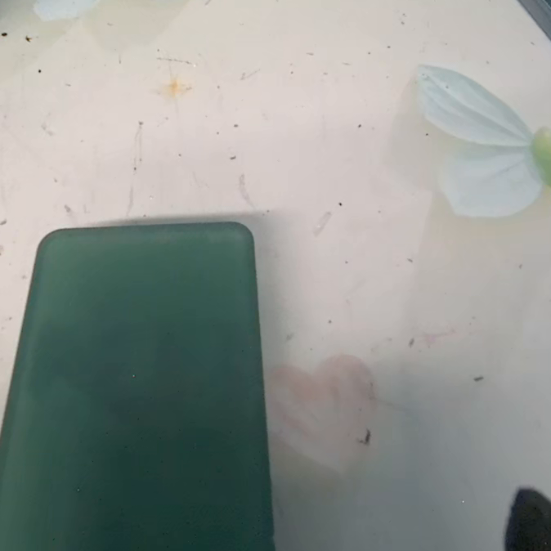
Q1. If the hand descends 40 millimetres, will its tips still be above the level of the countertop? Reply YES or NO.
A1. YES.

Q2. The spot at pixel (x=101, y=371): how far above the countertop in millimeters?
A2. Approx. 27 millimetres.

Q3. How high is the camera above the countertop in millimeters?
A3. Approx. 167 millimetres.

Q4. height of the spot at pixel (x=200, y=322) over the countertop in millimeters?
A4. Approx. 28 millimetres.

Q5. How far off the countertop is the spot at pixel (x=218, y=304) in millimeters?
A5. Approx. 28 millimetres.

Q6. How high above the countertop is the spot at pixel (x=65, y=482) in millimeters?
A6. Approx. 27 millimetres.

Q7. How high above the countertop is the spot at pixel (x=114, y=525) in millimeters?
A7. Approx. 27 millimetres.

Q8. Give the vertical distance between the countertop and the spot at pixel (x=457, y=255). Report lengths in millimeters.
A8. Approx. 0 millimetres.

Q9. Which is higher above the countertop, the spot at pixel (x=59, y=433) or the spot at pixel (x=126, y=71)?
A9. The spot at pixel (x=59, y=433).

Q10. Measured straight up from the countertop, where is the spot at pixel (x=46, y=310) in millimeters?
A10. Approx. 27 millimetres.

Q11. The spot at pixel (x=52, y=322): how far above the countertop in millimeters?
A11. Approx. 27 millimetres.

